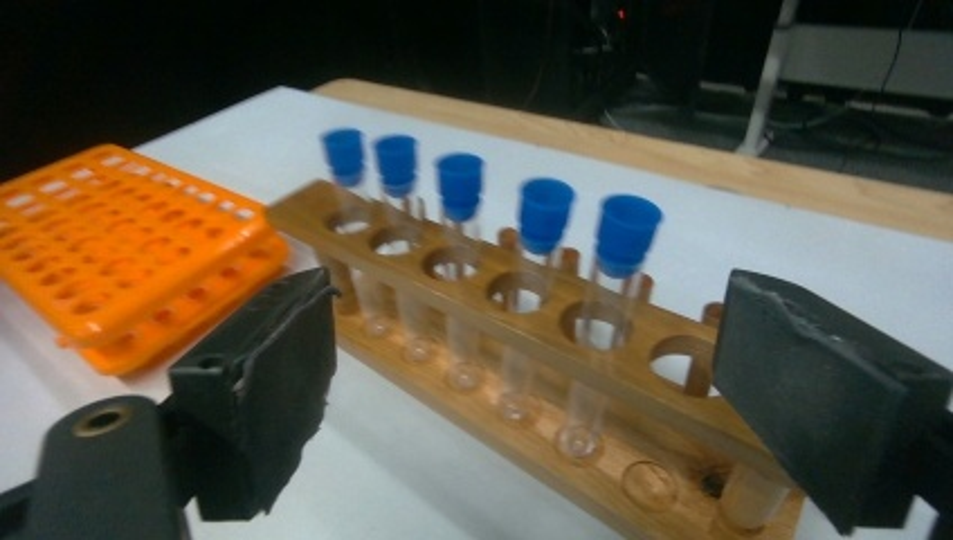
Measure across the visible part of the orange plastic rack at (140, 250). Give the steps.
True size ≈ 12.3 cm
Edges: (35, 307), (203, 183)
Apparent size = sqrt((203 - 35)^2 + (307 - 183)^2) = 209 px
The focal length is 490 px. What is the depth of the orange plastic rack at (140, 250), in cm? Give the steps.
Distance from the camera = focal length * true size / apparent size = 490 * 12.3 / 209 = 28.8 cm
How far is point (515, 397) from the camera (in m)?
0.21
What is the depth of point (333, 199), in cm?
23.2
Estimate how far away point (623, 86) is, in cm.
202.5
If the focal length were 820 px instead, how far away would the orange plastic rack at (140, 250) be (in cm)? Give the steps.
Distance from the camera = focal length * true size / apparent size = 820 * 12.3 / 209 = 48.3 cm
